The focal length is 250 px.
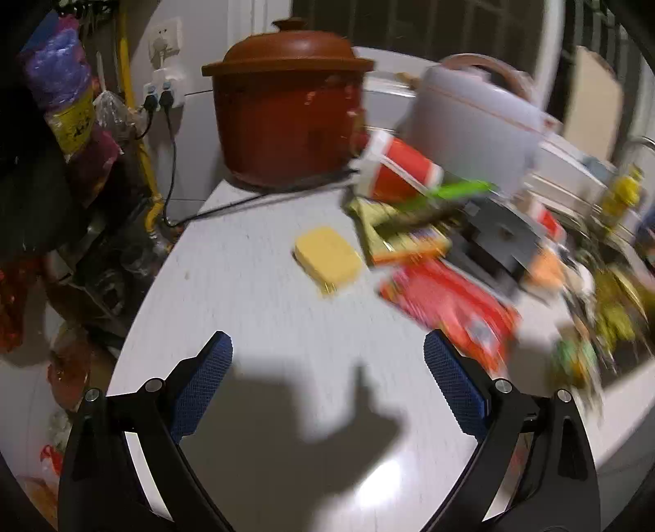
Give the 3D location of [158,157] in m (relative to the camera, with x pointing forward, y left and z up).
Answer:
(0.483, 0.431, 0.274)

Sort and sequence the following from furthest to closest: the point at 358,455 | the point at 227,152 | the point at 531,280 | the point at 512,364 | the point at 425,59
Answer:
the point at 425,59 > the point at 227,152 > the point at 531,280 > the point at 512,364 > the point at 358,455

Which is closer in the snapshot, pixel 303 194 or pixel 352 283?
pixel 352 283

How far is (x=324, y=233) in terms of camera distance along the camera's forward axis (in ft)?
0.803

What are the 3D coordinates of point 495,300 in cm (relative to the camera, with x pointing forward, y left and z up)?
(20.0, -15.7, -3.2)

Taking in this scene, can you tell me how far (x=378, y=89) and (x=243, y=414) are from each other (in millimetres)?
520

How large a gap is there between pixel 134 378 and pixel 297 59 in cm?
32.5

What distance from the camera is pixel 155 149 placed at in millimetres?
464

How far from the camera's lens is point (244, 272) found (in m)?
0.234

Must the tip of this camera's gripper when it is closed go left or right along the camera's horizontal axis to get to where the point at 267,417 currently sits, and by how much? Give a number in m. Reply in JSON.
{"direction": "left", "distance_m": 0.043}

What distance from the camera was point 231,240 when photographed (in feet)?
0.854

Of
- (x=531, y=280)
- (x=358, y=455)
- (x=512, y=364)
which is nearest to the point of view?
(x=358, y=455)

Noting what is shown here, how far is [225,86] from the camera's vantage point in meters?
0.210

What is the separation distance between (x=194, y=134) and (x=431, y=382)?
61.4 cm

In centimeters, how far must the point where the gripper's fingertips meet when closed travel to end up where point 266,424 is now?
8.9

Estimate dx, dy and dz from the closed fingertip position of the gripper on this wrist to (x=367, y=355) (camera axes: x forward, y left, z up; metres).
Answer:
(0.057, -0.030, -0.035)

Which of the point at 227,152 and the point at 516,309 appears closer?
the point at 516,309

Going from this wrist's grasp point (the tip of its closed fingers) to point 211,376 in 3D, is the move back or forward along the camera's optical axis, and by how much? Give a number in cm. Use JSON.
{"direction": "back", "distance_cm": 4.4}

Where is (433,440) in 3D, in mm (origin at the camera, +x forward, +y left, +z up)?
(141, -76, -128)

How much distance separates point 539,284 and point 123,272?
40.30 inches

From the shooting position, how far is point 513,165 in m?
0.233

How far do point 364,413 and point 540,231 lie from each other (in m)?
0.264

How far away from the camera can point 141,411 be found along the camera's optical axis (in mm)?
50

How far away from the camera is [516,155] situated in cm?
22.3

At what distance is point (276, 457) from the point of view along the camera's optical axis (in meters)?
0.131

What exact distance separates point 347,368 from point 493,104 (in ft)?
1.020

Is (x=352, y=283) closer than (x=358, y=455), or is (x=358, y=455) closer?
(x=358, y=455)
